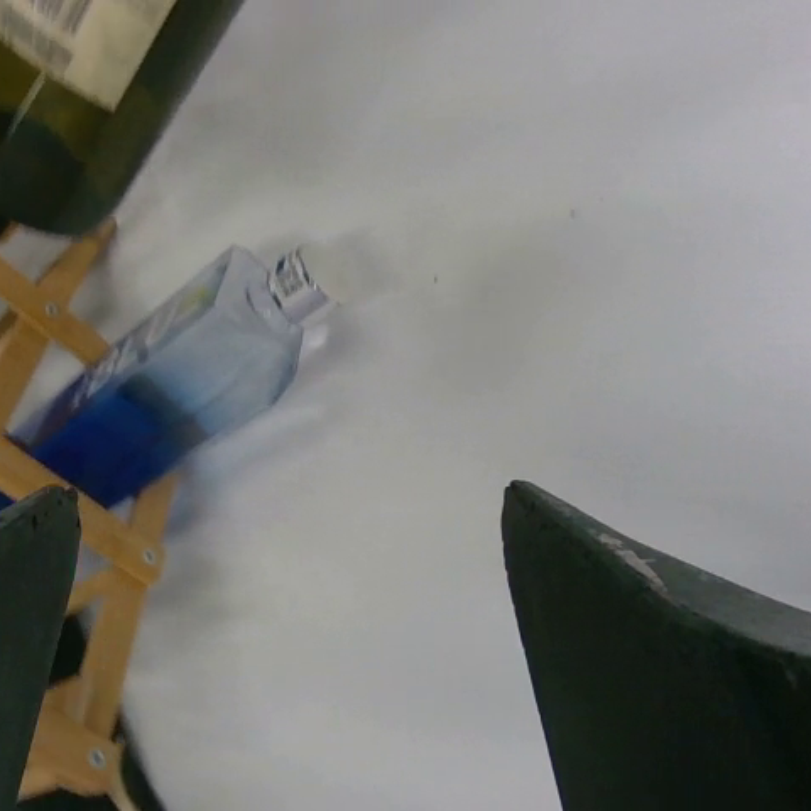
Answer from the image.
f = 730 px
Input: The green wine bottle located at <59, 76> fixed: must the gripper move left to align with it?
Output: Yes.
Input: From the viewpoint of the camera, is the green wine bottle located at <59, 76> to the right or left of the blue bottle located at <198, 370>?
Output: left
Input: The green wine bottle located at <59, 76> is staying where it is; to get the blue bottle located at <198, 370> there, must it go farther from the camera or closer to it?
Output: closer
